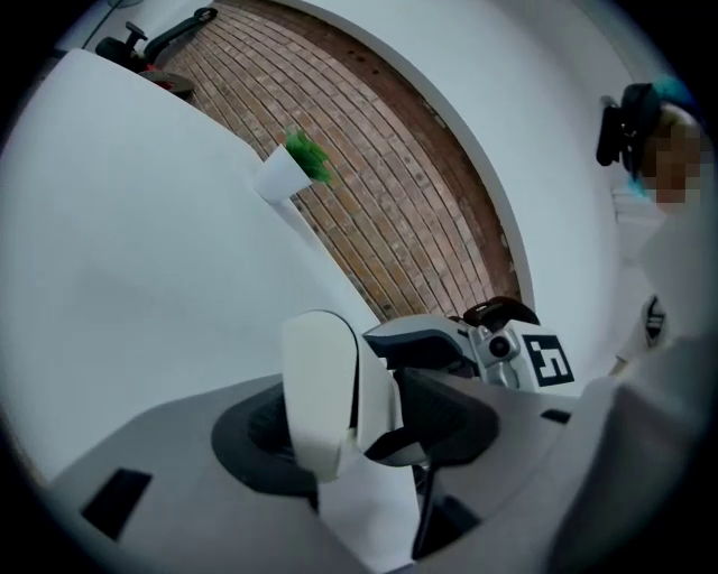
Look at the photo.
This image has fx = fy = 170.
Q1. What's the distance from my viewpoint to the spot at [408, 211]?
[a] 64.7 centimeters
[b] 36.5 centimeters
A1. [a] 64.7 centimeters

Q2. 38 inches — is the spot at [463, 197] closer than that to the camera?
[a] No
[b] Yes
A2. [b] Yes

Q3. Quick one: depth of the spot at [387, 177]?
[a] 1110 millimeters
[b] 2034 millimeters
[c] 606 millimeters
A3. [c] 606 millimeters

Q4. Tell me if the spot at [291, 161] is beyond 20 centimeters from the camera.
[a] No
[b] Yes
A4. [b] Yes

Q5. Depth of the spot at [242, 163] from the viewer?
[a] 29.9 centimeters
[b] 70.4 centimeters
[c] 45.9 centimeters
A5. [a] 29.9 centimeters

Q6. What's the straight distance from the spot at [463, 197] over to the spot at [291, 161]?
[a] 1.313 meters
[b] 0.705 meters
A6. [b] 0.705 meters

